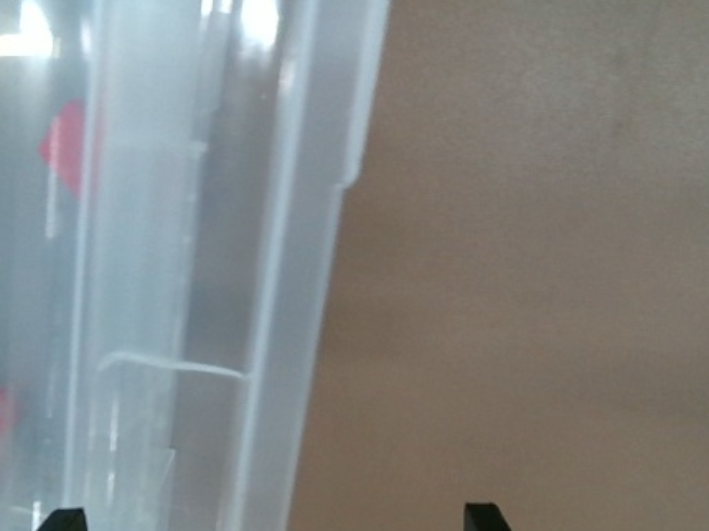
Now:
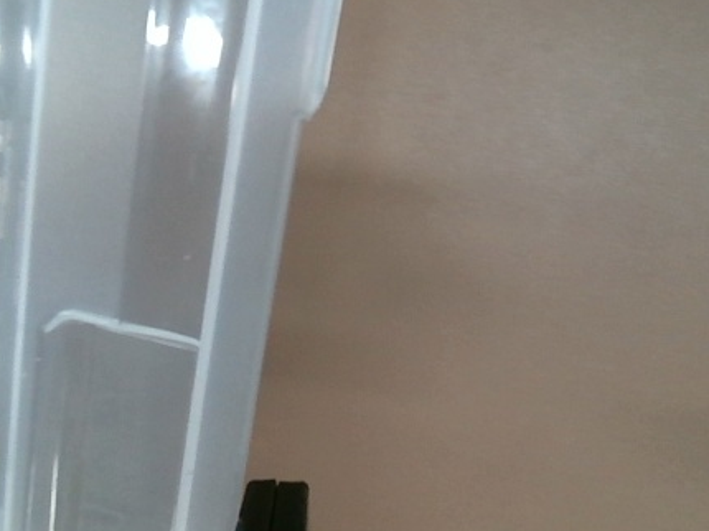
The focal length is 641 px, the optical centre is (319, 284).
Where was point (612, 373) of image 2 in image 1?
out of view
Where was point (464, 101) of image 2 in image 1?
out of view
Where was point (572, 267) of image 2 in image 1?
out of view
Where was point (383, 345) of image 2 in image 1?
[697, 377]
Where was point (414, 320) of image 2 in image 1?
out of view
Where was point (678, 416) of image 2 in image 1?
out of view
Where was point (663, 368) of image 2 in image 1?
out of view
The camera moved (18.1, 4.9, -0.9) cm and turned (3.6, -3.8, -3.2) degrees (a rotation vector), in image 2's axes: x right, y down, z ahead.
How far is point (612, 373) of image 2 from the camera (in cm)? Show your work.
Match in image 1: out of view, so can't triangulate
Estimated depth ≈ 30.4 cm
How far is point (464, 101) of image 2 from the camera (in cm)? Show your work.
Match in image 1: out of view, so can't triangulate
Estimated depth ≈ 29.0 cm
